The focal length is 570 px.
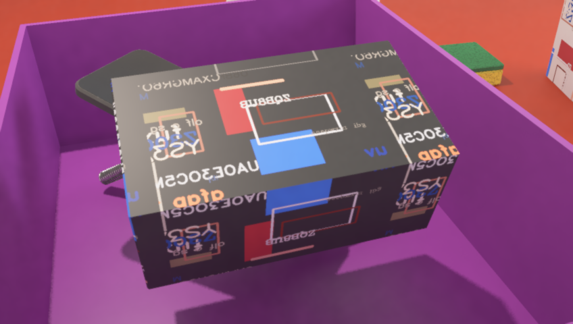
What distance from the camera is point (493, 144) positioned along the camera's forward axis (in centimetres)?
36.5

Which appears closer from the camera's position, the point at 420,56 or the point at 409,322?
the point at 409,322

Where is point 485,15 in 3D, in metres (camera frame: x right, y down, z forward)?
(0.282, -0.209, 0.814)

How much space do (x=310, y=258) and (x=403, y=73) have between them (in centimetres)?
15.6

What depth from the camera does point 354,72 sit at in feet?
1.01

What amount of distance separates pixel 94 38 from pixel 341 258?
11.08 inches

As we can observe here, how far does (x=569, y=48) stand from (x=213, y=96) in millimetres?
458

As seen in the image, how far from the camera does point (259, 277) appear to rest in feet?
1.28

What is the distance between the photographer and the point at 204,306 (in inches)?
14.51

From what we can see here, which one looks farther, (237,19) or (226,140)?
(237,19)

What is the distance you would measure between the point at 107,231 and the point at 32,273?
0.09 meters

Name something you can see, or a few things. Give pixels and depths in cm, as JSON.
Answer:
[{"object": "box", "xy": [275, 158], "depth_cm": 26.5}]

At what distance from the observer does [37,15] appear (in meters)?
0.85

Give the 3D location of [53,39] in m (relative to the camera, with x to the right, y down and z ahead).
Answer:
(-0.196, -0.103, 0.482)

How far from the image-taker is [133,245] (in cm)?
41.9

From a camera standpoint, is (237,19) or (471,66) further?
(471,66)

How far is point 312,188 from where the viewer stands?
0.26 meters

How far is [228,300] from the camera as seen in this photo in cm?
37.3
